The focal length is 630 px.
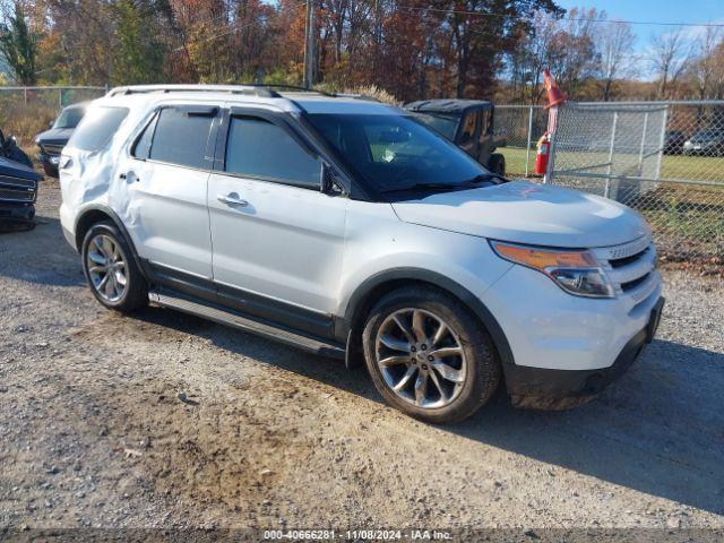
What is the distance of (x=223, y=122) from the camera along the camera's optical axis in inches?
176

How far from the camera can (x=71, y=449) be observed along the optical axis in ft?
11.0

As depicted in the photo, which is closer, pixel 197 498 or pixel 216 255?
pixel 197 498

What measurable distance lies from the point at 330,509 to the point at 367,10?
44.1 meters

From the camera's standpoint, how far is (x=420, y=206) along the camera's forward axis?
142 inches

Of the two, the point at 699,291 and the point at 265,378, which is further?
the point at 699,291

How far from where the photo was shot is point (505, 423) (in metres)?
3.77

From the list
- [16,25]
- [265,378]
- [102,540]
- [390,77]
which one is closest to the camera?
[102,540]

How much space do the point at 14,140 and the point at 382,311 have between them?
9707 millimetres

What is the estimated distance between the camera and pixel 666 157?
14.9 m

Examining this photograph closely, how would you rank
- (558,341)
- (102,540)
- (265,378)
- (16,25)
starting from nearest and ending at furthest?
1. (102,540)
2. (558,341)
3. (265,378)
4. (16,25)

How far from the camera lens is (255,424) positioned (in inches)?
144

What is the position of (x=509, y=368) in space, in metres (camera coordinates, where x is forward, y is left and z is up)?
(3.33, -0.78, -0.51)

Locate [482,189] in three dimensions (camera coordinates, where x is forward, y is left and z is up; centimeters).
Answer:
(416, -80, 54)

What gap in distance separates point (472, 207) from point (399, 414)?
1315mm

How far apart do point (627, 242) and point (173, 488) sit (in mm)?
2731

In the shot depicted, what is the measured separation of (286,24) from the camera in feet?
143

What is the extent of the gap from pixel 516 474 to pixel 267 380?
1762 mm

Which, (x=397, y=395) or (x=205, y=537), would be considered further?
(x=397, y=395)

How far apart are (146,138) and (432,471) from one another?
11.1 ft

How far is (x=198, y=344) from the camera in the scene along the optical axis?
4.85 meters

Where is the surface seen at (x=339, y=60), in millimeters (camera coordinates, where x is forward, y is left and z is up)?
(43688, 1529, 14625)

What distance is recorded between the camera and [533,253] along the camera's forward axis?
128 inches
